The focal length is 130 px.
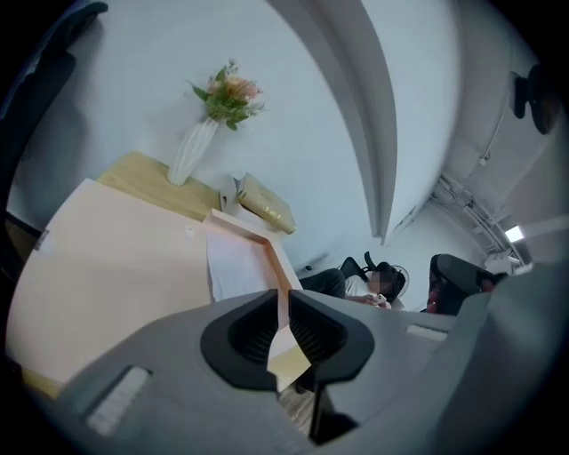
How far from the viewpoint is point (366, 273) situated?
4.074ft

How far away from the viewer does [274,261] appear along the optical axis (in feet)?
1.27

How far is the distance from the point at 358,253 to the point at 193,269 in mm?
3028

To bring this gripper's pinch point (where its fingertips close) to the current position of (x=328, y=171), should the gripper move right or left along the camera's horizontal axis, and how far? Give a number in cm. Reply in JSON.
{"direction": "right", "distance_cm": 23.9}

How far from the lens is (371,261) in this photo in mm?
1263

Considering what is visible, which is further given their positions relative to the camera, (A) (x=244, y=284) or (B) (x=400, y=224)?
(B) (x=400, y=224)

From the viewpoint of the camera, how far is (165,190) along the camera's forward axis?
296 millimetres

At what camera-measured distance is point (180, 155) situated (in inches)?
11.33

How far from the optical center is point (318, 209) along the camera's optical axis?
2.988 ft

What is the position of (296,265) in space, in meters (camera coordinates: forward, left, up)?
(1.446, -0.134, -0.448)

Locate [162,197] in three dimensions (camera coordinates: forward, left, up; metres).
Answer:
(0.274, 0.316, 0.070)

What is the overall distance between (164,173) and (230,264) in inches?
14.01

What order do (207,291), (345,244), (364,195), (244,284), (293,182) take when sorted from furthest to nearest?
(345,244)
(364,195)
(293,182)
(244,284)
(207,291)

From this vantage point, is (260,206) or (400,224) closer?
(260,206)

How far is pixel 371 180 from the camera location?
0.96 meters

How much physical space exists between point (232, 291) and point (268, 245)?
0.602ft

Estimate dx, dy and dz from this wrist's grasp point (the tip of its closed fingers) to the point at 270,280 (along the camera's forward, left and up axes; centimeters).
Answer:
(24.5, 4.6, -10.1)

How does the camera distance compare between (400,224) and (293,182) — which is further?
(400,224)

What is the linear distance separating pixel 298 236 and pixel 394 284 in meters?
1.07

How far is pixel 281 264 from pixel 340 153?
652 mm

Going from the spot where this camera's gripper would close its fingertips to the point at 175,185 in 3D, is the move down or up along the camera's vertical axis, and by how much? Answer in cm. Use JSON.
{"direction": "up", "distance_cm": 17.5}

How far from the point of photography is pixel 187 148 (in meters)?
0.28

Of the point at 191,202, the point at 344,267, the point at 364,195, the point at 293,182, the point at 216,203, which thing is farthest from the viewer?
the point at 344,267

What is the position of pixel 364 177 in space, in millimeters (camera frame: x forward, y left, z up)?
(891, -605, 358)

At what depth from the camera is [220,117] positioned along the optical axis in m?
0.28

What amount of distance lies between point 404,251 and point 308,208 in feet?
9.69

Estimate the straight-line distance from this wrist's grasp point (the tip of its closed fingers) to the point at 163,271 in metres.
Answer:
0.24
